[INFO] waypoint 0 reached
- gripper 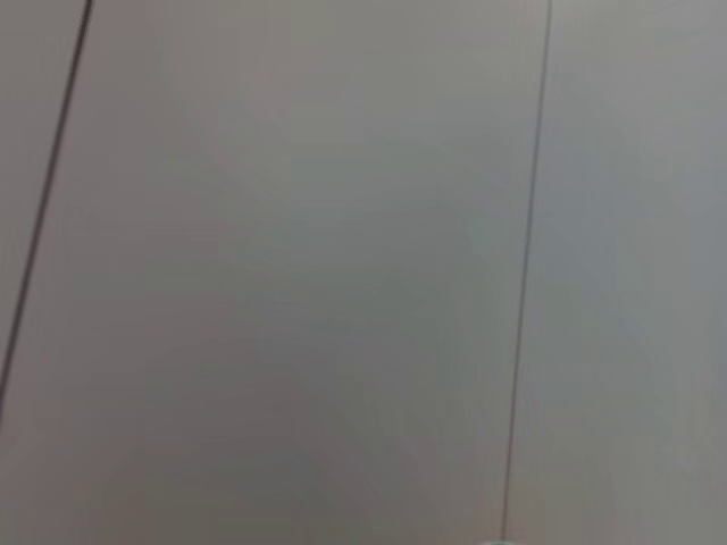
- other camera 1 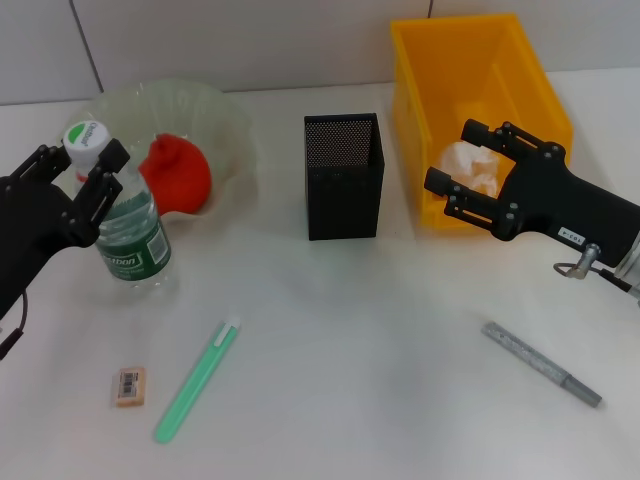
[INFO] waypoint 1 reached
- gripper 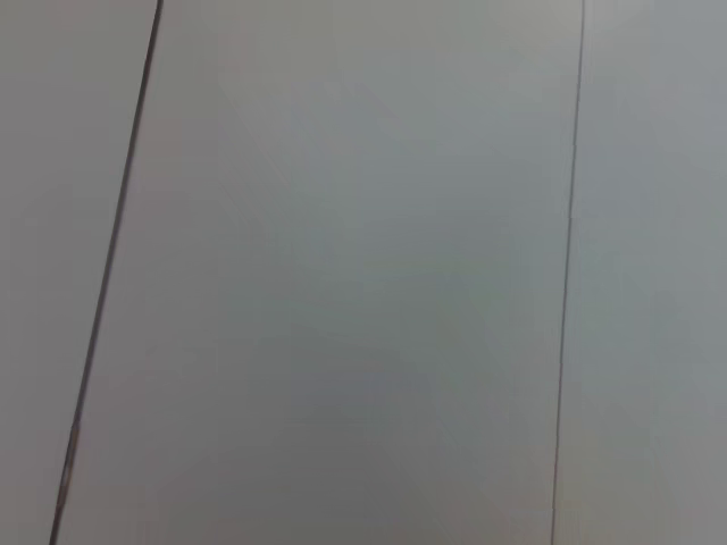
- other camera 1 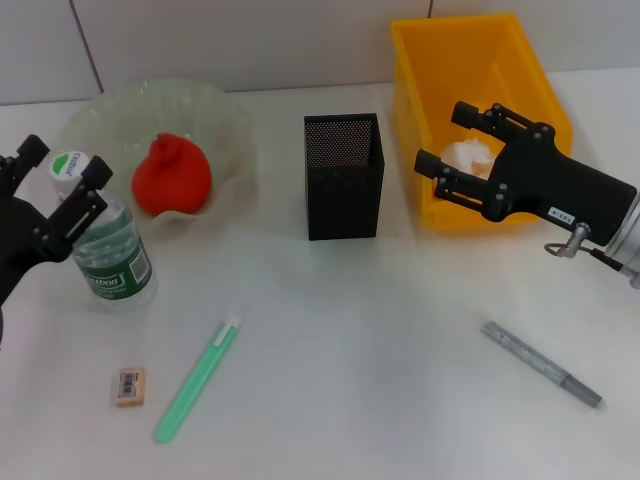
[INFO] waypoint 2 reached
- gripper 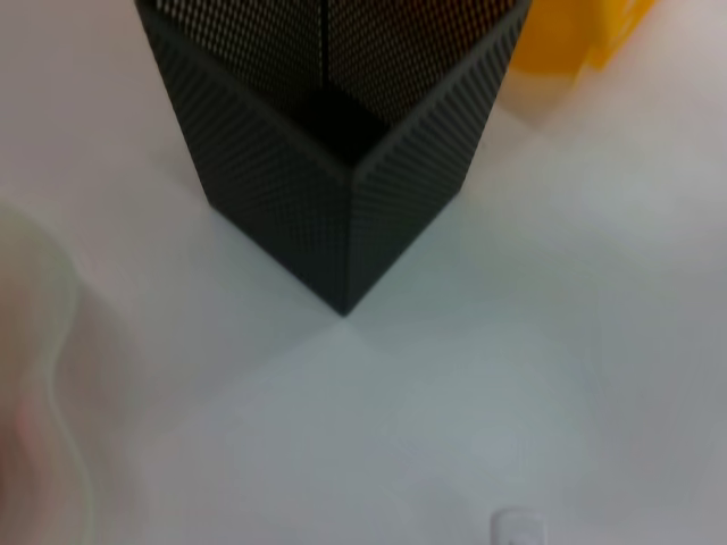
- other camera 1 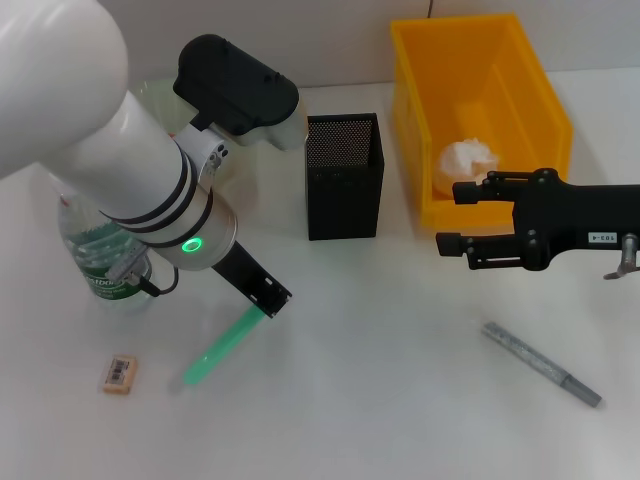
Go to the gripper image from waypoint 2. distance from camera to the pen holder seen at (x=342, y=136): 270 mm
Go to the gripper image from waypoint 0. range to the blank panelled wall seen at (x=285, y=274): 469 mm
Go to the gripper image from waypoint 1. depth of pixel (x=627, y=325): 684 mm
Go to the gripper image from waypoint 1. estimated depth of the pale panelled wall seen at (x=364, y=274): 514 mm
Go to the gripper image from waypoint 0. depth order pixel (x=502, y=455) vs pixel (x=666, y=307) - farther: Pixel (x=666, y=307)
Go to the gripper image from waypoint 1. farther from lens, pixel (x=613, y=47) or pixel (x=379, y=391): Pixel (x=613, y=47)
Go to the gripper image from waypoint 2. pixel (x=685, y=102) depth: 286 mm
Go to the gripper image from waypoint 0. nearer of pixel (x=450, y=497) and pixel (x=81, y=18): Pixel (x=81, y=18)
